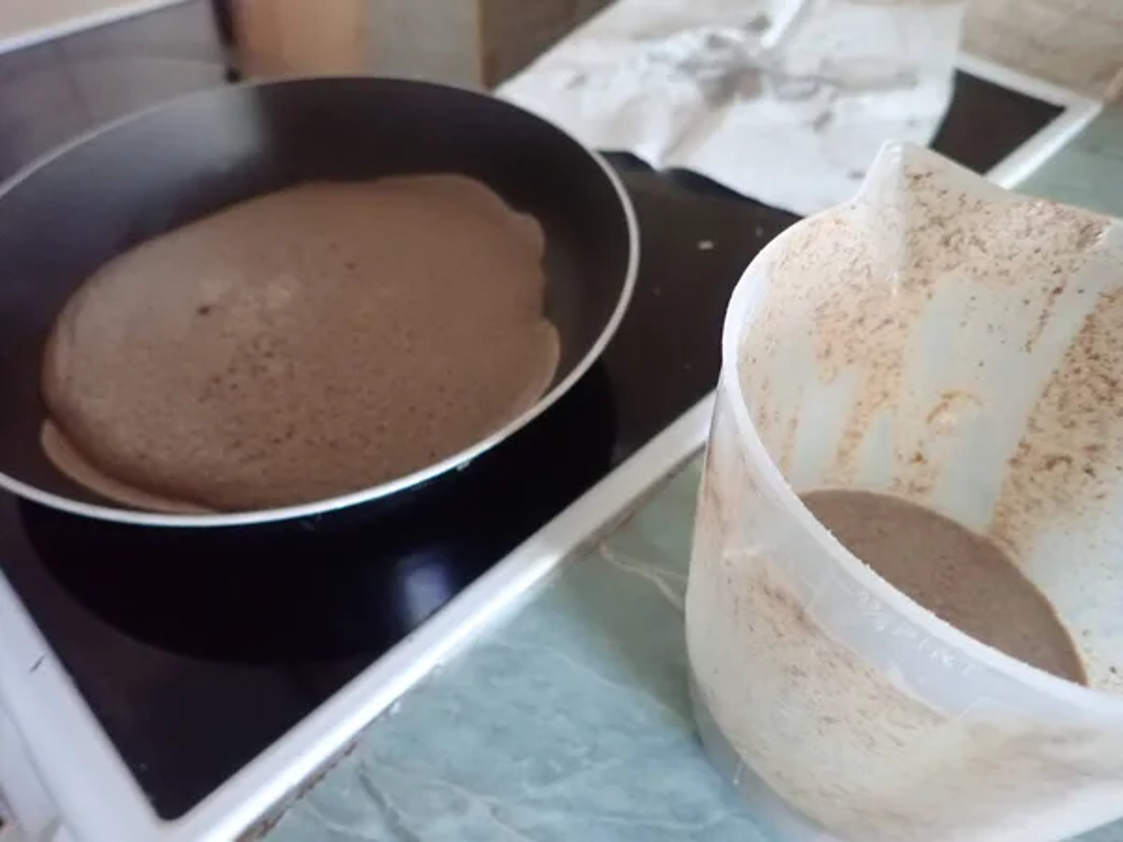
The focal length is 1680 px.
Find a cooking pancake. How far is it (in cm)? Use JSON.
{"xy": [302, 345], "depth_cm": 66.3}
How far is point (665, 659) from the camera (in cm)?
55.2
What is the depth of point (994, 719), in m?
0.44
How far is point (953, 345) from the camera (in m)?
0.57
